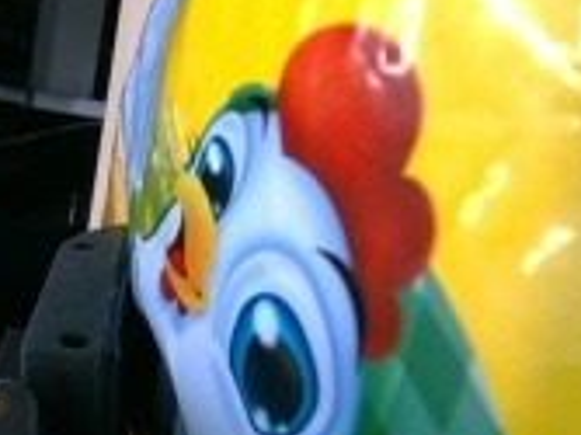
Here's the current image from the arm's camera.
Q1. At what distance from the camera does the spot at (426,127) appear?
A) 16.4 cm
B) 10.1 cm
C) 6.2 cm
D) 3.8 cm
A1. C

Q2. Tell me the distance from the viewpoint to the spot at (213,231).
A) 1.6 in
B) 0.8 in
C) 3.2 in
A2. C

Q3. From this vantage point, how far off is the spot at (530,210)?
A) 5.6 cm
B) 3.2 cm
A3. A

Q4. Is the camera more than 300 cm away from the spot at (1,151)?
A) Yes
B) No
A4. B

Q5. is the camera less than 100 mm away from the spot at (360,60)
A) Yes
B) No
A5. A

